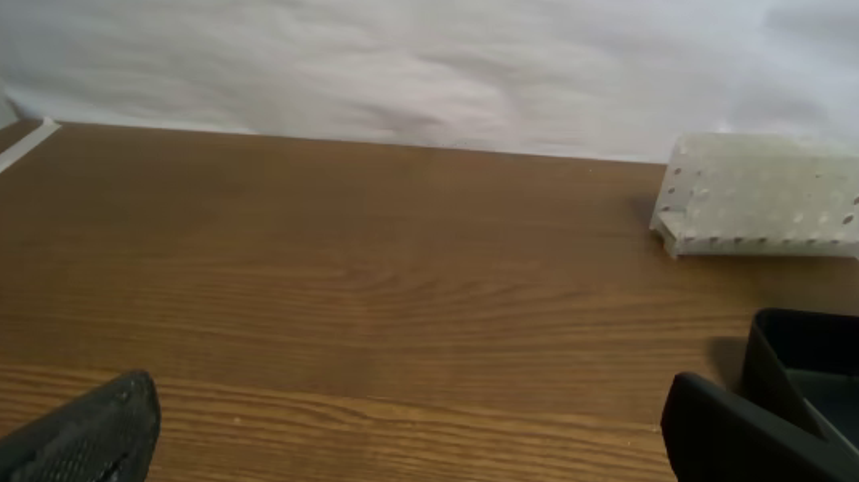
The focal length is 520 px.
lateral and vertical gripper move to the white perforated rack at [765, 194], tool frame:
right by 27.2 cm; down by 10.1 cm
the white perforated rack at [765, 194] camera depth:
42.2 cm
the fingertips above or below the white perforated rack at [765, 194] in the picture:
below
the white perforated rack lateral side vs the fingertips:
right
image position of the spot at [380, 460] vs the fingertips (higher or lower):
lower
